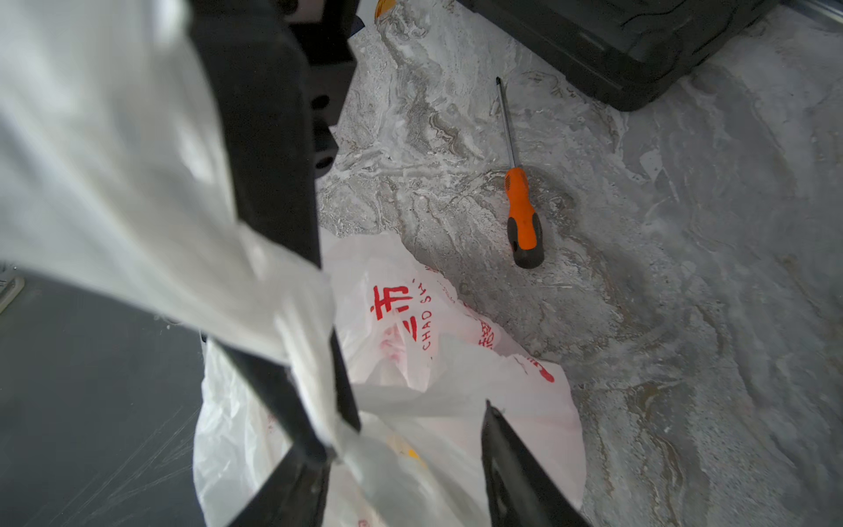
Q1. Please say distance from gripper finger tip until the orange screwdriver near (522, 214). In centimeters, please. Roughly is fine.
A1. Estimated at 26 cm.

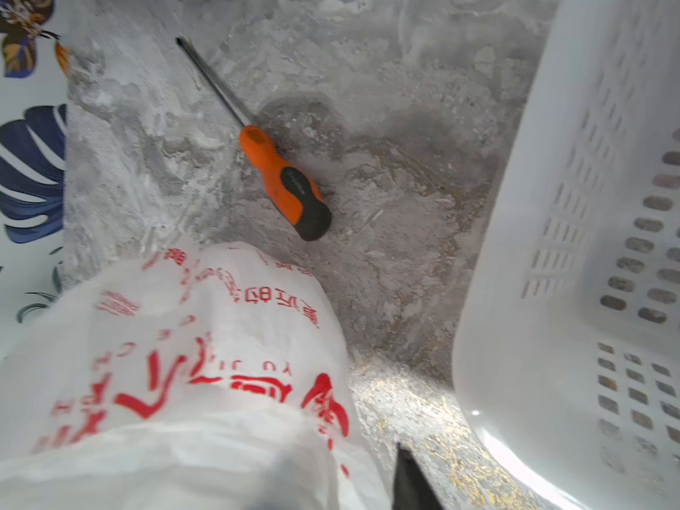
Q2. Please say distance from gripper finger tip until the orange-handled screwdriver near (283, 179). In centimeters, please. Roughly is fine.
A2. Estimated at 19 cm.

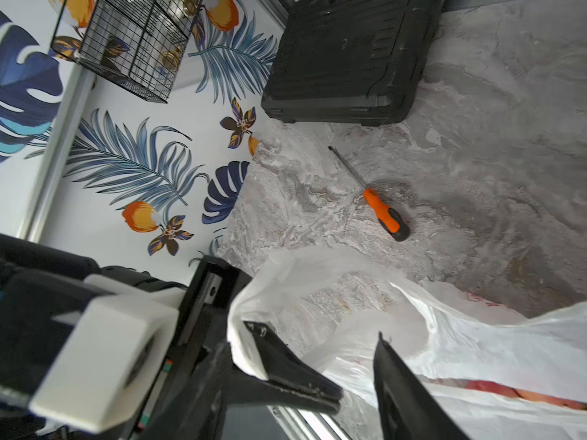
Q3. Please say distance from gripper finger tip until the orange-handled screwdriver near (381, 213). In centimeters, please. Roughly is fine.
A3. Estimated at 35 cm.

